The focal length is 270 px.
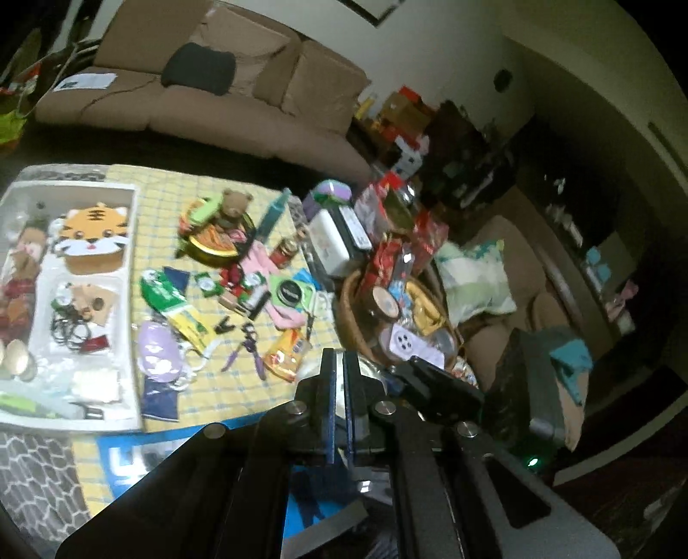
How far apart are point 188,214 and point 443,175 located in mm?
2563

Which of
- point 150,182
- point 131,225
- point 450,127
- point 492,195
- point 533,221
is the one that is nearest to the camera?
point 131,225

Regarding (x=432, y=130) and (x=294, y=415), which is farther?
(x=432, y=130)

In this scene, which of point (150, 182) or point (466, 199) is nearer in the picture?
point (150, 182)

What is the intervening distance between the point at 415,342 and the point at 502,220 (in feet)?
4.719

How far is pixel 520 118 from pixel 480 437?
4087 mm

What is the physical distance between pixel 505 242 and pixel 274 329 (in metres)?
1.610

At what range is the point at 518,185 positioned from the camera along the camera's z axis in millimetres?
1637

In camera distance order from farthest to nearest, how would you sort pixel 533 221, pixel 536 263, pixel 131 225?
pixel 533 221
pixel 536 263
pixel 131 225

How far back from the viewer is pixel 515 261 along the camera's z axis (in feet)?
4.721

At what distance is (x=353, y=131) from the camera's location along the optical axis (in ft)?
5.375

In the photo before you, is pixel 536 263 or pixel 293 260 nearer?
pixel 293 260

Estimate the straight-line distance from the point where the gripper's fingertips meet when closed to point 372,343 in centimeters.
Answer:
45.9

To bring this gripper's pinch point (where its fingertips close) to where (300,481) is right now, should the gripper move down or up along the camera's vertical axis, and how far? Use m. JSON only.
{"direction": "down", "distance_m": 0.241}

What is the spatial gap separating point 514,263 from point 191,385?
70.08 inches

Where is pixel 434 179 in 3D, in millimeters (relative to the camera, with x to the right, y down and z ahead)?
(956, -1063, 2374)

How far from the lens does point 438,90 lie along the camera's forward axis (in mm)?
1880

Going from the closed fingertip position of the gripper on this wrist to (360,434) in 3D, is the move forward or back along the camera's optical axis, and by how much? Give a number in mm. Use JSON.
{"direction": "back", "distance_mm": 59}

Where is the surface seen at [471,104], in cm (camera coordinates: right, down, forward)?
(143.9, -196.1, 210.8)

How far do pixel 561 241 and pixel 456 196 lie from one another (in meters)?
1.664

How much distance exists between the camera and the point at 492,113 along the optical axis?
2.259 metres

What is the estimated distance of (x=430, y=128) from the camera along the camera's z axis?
2105 millimetres

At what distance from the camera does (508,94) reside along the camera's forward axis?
6.649 feet

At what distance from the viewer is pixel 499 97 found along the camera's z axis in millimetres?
2053

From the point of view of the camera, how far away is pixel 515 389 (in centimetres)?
12.3

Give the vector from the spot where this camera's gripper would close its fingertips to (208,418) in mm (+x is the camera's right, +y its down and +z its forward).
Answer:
(-196, 166, 198)

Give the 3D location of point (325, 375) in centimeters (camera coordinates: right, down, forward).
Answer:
(-0.5, 3.6, 10.2)
